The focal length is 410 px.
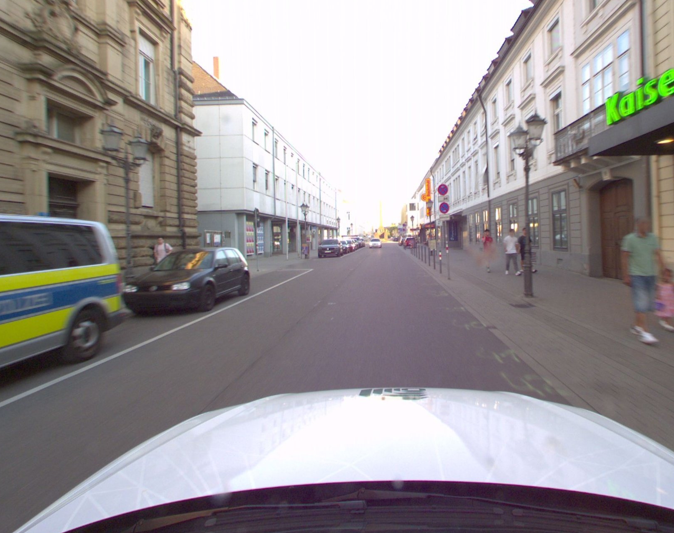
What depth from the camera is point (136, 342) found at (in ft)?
23.1

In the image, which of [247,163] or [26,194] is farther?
[247,163]

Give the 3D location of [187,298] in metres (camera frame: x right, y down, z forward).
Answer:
(-3.07, 0.62, 9.12)

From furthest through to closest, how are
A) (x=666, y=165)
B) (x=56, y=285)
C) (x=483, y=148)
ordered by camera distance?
(x=483, y=148) > (x=666, y=165) > (x=56, y=285)

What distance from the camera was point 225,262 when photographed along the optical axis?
36.9 feet

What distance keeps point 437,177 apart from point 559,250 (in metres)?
40.0

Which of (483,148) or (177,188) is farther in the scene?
(483,148)

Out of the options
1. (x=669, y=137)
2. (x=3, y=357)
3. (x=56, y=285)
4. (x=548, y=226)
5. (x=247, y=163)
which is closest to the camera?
(x=3, y=357)

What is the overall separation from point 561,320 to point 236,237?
26148 mm

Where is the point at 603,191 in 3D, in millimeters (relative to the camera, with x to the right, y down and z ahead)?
(9225, -2537, 12766)

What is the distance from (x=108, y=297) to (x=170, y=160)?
52.2ft

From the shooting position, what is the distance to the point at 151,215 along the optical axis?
19.4 metres

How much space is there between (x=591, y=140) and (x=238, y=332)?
8.84 m

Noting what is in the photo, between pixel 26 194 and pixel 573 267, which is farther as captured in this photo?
pixel 573 267

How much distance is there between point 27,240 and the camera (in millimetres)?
5147

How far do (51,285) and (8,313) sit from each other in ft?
2.19

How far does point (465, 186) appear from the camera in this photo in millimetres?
34159

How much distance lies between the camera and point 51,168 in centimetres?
1324

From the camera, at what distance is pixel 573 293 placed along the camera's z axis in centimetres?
960

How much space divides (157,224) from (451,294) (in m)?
15.0

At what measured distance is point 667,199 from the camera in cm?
903

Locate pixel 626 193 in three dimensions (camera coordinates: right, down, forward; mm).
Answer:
(9048, -2205, 11412)

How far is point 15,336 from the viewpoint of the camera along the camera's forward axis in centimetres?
495
